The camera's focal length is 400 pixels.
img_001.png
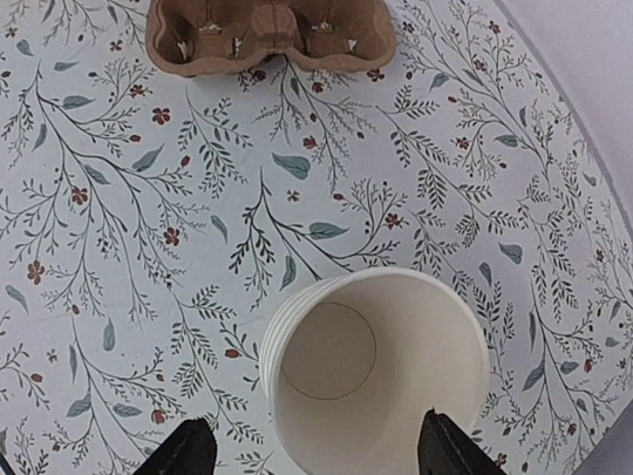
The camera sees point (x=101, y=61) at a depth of 30.6 cm.
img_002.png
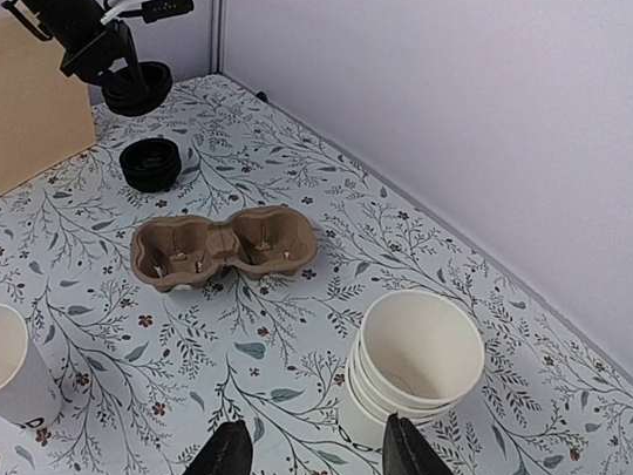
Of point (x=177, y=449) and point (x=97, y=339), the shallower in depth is point (x=177, y=449).
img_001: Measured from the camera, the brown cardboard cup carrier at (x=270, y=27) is 29.5 cm away.
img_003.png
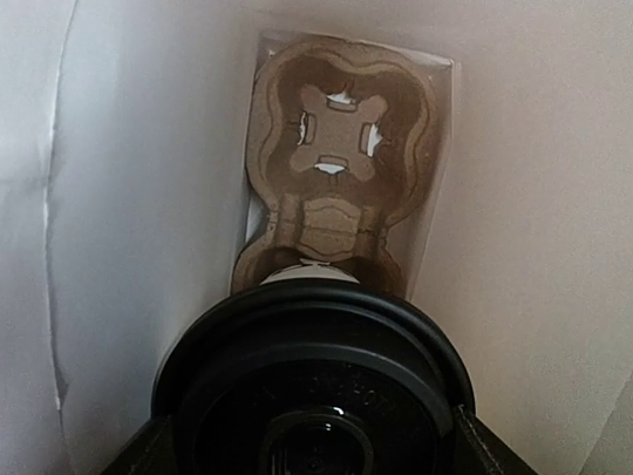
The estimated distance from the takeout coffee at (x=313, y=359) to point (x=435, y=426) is 3.3 cm.
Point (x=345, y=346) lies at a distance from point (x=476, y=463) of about 4.2 cm.
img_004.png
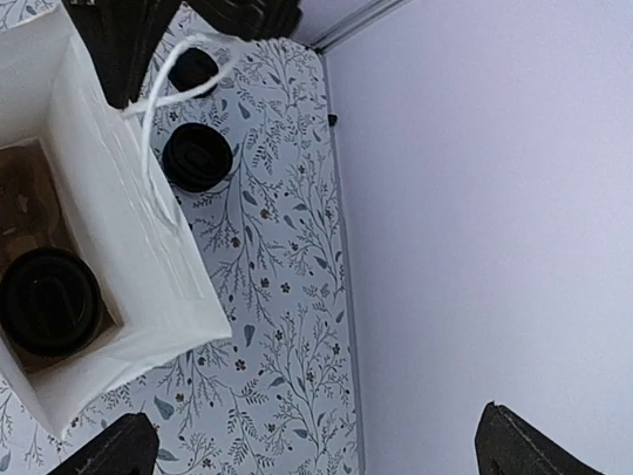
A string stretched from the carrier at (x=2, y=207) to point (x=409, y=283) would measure 58.1 cm.
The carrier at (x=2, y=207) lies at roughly 30.1 cm from the camera.
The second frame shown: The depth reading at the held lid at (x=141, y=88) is 39.3 cm.
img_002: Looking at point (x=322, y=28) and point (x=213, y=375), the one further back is point (x=322, y=28).
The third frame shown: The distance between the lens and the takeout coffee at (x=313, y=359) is 7.9 cm.
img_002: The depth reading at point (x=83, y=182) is 54.9 cm.
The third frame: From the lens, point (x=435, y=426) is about 8.0 cm away.
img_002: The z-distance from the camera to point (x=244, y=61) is 85.5 cm.
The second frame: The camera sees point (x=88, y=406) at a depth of 31.9 cm.
